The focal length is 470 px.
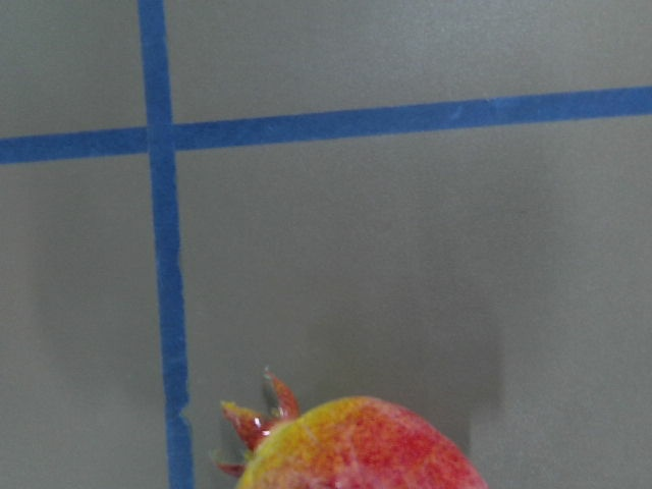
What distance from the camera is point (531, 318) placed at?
0.170 m

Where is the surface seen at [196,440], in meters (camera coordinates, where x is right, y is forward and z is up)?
(-0.049, 0.178, -0.075)

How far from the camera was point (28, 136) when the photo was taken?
179 millimetres

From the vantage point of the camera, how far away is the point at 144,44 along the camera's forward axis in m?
0.176

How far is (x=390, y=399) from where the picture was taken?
0.173m

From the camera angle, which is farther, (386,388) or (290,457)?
(386,388)

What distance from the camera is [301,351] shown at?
0.175 meters

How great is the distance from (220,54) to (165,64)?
21 millimetres

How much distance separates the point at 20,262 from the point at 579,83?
0.716 feet

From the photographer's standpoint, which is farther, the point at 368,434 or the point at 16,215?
the point at 16,215

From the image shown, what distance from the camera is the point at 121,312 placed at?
0.178 m

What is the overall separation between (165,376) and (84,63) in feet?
0.402

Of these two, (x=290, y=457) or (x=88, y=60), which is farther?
(x=88, y=60)

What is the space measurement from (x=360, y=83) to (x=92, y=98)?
0.101 metres

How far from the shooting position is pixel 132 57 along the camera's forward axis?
0.176 m

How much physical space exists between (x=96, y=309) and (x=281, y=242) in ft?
0.248

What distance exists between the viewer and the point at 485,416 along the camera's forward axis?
0.563ft

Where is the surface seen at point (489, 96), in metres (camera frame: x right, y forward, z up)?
(0.059, 0.170, 0.053)

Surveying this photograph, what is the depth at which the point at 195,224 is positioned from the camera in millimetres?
176

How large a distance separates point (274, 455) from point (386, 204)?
0.302 feet

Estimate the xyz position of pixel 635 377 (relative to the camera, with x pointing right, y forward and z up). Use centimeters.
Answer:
(11.1, 16.8, -4.9)
